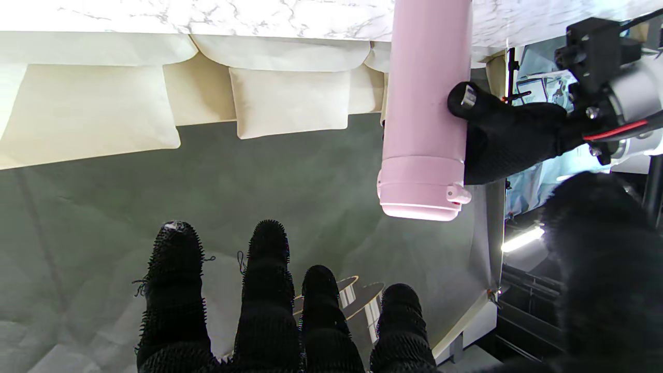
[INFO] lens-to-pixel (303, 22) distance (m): 0.429
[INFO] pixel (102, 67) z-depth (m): 0.459
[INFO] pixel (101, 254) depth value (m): 0.481
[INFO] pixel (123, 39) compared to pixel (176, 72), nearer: pixel (123, 39)
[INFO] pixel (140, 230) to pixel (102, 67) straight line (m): 0.283
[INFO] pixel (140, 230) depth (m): 0.516
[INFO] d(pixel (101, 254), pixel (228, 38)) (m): 0.460
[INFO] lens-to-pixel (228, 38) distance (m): 0.556
